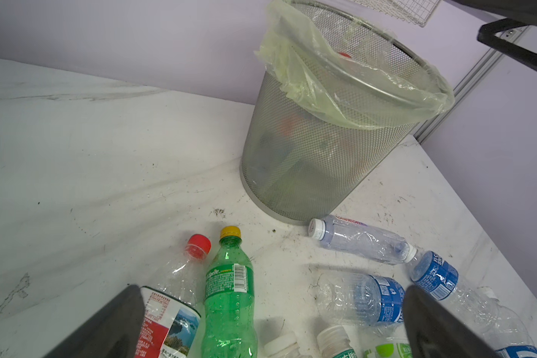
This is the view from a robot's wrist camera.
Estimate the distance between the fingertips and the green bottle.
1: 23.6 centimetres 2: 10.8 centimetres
1
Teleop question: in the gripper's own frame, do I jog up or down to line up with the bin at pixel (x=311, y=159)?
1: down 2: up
1
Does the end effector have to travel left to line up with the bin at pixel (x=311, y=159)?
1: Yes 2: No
2
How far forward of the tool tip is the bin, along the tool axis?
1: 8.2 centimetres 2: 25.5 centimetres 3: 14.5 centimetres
2
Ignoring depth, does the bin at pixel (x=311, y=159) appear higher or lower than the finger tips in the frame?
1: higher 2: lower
1
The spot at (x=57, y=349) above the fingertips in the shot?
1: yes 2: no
2
